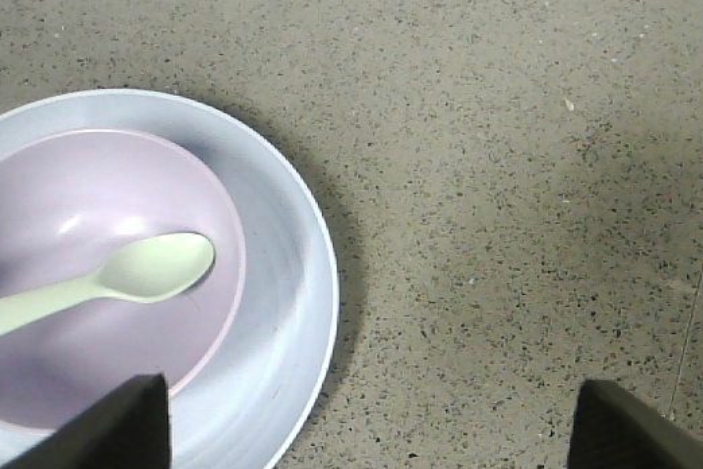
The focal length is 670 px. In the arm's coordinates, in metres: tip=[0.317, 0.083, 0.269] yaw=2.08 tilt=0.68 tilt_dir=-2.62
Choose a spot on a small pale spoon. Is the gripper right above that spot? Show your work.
Small pale spoon: pixel (156, 267)
Going straight down, the gripper lands at: (371, 453)
Gap right in the image ≈ -0.104 m
Gap up in the image ≈ 0.083 m
Image right, in the arm's axes = (cos(yaw), sin(yaw)) = (cos(2.08), sin(2.08)) = (-0.487, 0.873)
Image up, in the arm's axes = (-sin(yaw), cos(yaw)) = (-0.873, -0.487)
Move = gap right × image right + gap up × image up = -0.104 × (-0.487, 0.873) + 0.083 × (-0.873, -0.487) = (-0.022, -0.131) m
Goal = tip + move = (0.317, 0.083) + (-0.022, -0.131) = (0.295, -0.048) m
Distance to move = √((-0.022)² + (-0.131)²) = 0.133 m
Lined up (within 0.02 m)? 0.133 ≥ 0.02, so no
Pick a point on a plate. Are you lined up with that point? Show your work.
Plate: pixel (244, 409)
Going straight down, the gripper lands at: (371, 453)
Gap right in the image ≈ -0.060 m
Gap up in the image ≈ 0.018 m
Image right, in the arm's axes = (cos(yaw), sin(yaw)) = (cos(2.08), sin(2.08)) = (-0.487, 0.873)
Image up, in the arm's axes = (-sin(yaw), cos(yaw)) = (-0.873, -0.487)
Move = gap right × image right + gap up × image up = -0.060 × (-0.487, 0.873) + 0.018 × (-0.873, -0.487) = (0.014, -0.061) m
Goal = tip + move = (0.317, 0.083) + (0.014, -0.061) = (0.331, 0.022) m
Distance to move = √(0.014² + (-0.061)²) = 0.063 m
Lined up (within 0.02 m)? 0.063 ≥ 0.02, so no
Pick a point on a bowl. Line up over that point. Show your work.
Bowl: pixel (41, 219)
Going straight down, the gripper lands at: (371, 453)
Gap right in the image ≈ -0.165 m
Gap up in the image ≈ 0.108 m
Image right, in the arm's axes = (cos(yaw), sin(yaw)) = (cos(2.08), sin(2.08)) = (-0.487, 0.873)
Image up, in the arm's axes = (-sin(yaw), cos(yaw)) = (-0.873, -0.487)
Move = gap right × image right + gap up × image up = -0.165 × (-0.487, 0.873) + 0.108 × (-0.873, -0.487) = (-0.014, -0.197) m
Goal = tip + move = (0.317, 0.083) + (-0.014, -0.197) = (0.303, -0.114) m
Distance to move = √((-0.014)² + (-0.197)²) = 0.197 m
Already lined up (within 0.02 m)? 0.197 ≥ 0.02, so no
